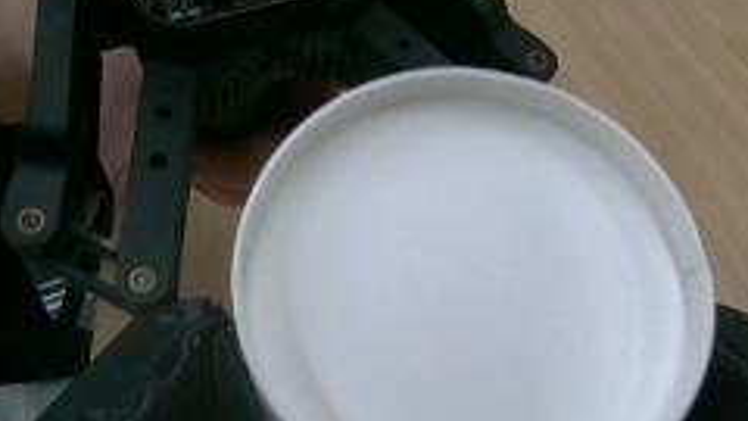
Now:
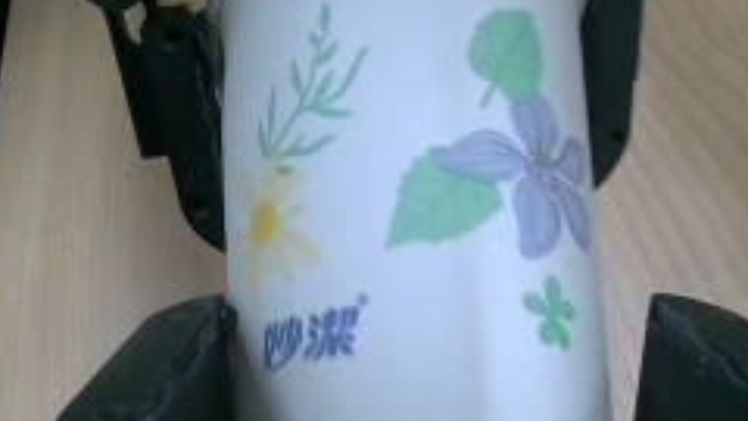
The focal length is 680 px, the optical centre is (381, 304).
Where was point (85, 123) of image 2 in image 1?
hidden
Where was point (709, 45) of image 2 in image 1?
hidden
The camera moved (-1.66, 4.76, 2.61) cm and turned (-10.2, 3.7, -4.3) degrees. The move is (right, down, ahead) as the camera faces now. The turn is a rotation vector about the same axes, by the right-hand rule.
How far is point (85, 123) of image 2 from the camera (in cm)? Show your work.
Same point in image 1: hidden, so can't triangulate
Estimated depth ≈ 24.6 cm
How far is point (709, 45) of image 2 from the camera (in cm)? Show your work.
Same point in image 1: hidden, so can't triangulate
Estimated depth ≈ 22.3 cm
